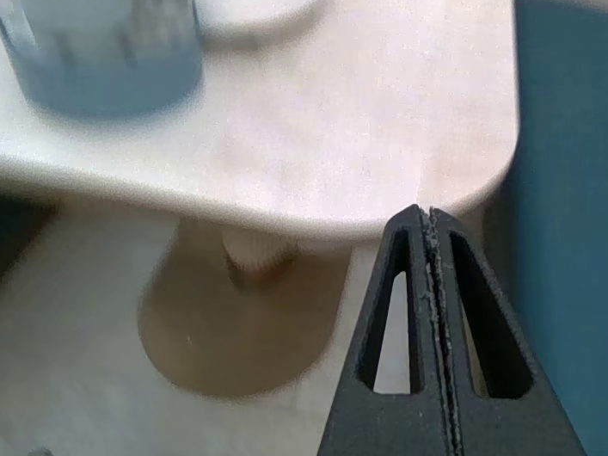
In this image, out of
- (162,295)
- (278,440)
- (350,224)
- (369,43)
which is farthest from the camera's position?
(162,295)

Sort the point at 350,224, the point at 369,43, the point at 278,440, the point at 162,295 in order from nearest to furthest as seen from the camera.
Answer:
the point at 350,224, the point at 369,43, the point at 278,440, the point at 162,295

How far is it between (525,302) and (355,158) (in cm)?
37.3

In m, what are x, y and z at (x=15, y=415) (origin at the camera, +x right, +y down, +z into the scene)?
(-0.464, 0.307, 0.948)

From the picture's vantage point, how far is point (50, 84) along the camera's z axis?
344mm

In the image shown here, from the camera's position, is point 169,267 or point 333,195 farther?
point 169,267

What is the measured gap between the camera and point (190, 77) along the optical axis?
394mm

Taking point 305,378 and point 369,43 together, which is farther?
point 305,378

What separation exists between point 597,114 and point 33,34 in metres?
0.822

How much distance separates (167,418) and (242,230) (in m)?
0.716

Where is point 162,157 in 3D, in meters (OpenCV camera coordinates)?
(-0.085, -0.042, 0.352)

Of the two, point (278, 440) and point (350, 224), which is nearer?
point (350, 224)

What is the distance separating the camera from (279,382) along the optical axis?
38.84 inches

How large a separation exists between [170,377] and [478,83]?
0.782 m

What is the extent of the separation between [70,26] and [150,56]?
0.156ft

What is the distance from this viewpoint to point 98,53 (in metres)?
0.343

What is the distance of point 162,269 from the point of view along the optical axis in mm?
1155

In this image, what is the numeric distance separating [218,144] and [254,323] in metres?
0.742

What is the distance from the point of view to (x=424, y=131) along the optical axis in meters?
0.375

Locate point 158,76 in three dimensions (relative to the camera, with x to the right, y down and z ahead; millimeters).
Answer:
(-91, -96, 370)

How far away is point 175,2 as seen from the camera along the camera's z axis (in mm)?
401

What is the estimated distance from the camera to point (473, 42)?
1.474 feet

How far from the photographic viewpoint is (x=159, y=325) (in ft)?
3.495
